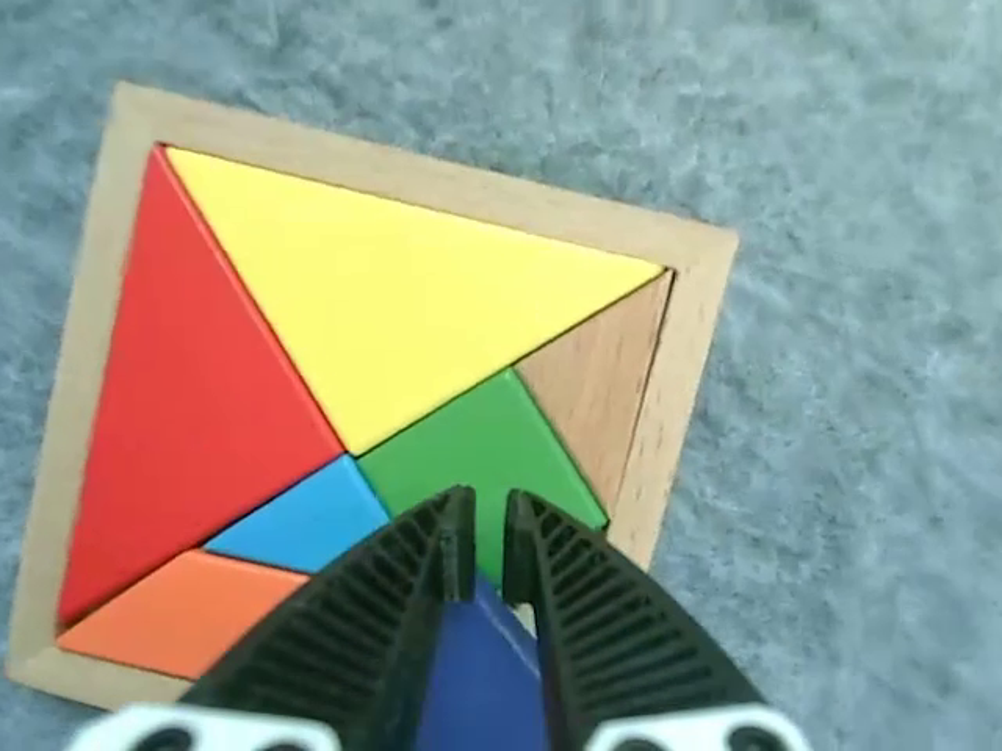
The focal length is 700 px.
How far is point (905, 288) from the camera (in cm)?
13.9
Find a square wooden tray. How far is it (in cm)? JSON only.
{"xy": [689, 368], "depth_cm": 13.3}
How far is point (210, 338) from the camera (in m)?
0.135
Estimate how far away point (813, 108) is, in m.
0.138
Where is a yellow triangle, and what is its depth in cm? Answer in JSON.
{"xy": [400, 298], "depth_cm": 13.3}
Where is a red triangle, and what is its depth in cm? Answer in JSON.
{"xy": [180, 407], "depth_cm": 13.6}
